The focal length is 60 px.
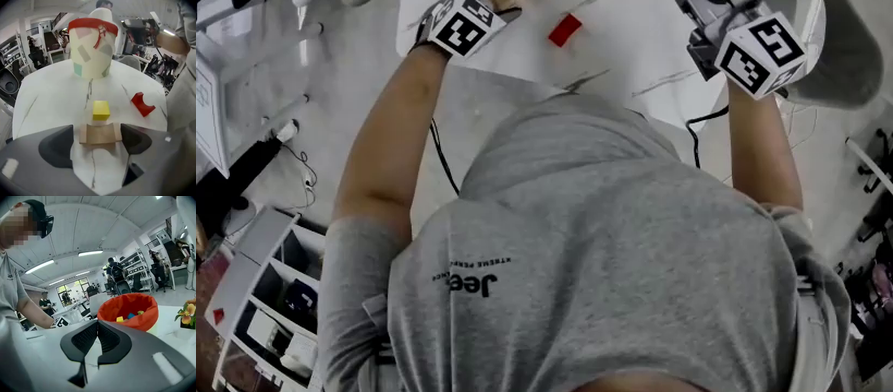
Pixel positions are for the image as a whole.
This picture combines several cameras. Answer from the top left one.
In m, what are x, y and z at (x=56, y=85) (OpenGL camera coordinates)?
(-0.150, 0.047, -0.179)

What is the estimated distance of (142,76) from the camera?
0.308 m

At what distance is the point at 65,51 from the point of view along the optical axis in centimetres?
167.1

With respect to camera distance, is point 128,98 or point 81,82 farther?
point 81,82

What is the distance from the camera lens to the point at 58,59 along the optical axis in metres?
2.240

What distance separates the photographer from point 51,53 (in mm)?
1407

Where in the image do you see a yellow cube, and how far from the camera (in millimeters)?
(101, 110), 103 millimeters

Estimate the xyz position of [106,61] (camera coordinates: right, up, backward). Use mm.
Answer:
(31, 129, -183)

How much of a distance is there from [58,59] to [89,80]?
3378 mm

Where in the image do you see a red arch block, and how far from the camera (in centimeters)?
(142, 104), 14.4 centimeters

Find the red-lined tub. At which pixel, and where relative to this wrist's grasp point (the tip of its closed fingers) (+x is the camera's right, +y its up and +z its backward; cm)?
(91, 57), offset (-2.5, 17.8, -4.5)

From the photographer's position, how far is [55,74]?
0.229m

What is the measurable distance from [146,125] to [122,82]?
0.173 m

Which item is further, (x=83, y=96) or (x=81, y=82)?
(x=81, y=82)

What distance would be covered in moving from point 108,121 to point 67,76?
0.231m

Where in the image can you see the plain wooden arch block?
(99, 133)

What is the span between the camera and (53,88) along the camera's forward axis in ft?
0.542

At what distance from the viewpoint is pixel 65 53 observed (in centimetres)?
174.4

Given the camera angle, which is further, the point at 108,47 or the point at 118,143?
the point at 108,47

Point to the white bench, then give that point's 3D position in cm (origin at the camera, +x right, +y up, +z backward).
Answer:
(45,96), at (-16.6, 0.5, -14.2)

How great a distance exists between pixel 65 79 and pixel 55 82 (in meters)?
0.042

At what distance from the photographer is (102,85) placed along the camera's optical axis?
0.655ft
